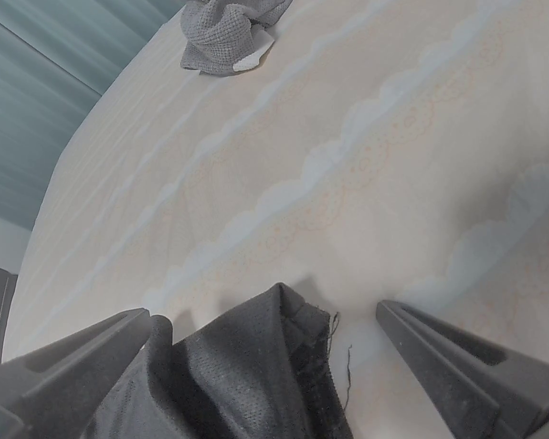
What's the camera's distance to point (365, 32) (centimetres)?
roughly 13.0 cm
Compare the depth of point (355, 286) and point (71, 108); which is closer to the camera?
point (355, 286)
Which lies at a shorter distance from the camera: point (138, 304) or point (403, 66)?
point (403, 66)
